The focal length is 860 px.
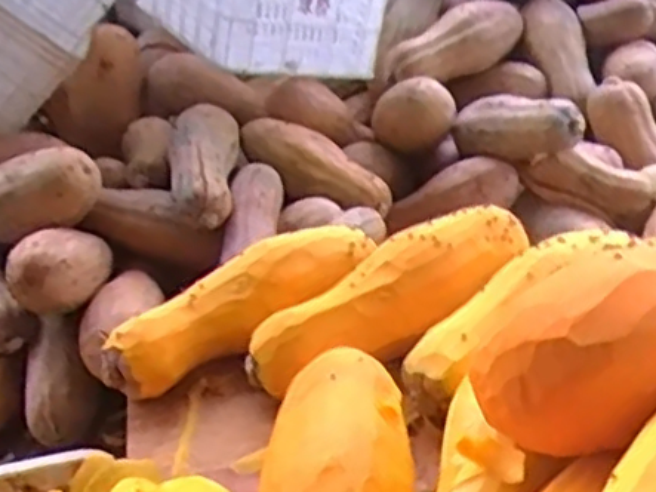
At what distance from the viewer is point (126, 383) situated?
93.5cm

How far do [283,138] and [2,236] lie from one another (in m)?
0.494

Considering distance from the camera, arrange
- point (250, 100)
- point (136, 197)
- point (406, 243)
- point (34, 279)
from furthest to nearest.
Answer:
1. point (250, 100)
2. point (136, 197)
3. point (34, 279)
4. point (406, 243)

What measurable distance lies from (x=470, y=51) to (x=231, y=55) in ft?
1.573

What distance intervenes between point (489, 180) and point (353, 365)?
75.6 centimetres

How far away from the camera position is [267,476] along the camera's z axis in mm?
740

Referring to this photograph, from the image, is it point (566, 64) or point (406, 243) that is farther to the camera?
point (566, 64)

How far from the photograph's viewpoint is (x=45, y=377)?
4.104 feet

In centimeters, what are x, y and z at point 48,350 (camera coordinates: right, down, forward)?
(-40.9, 15.3, 127.3)

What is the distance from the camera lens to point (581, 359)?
625 mm

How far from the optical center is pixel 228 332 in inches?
38.09

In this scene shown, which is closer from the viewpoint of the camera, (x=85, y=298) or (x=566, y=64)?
(x=85, y=298)

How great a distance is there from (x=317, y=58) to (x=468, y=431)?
37.79 inches

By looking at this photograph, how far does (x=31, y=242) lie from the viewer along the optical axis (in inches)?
48.78

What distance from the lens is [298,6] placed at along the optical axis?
1.467m

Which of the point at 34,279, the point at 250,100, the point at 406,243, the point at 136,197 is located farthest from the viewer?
the point at 250,100

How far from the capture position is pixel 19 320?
4.278 feet

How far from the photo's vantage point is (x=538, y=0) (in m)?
1.750

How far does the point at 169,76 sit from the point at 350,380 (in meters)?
0.963

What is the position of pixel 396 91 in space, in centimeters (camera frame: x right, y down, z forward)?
(12.2, -27.7, 153.6)

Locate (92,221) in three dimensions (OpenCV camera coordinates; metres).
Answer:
(-0.369, -0.038, 1.363)

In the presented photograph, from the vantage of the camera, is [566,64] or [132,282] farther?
[566,64]

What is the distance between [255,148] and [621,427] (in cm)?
94.1
